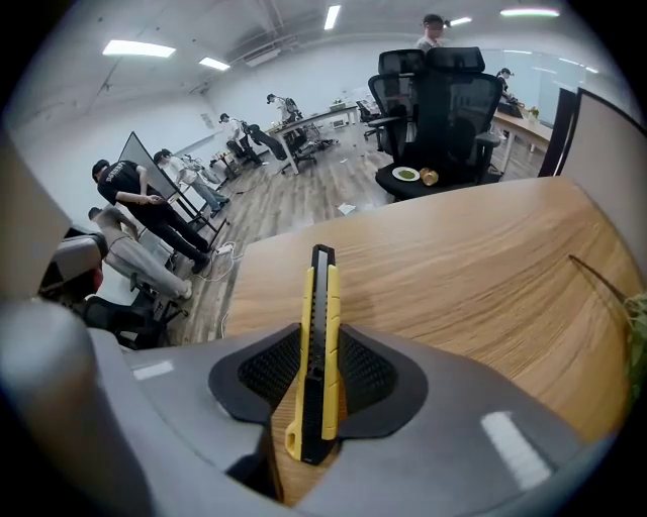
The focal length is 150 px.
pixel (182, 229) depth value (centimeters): 149.6
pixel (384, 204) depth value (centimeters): 131.7
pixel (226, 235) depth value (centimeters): 195.7
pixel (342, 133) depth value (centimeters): 335.1
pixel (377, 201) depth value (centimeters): 137.2
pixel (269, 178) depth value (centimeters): 278.6
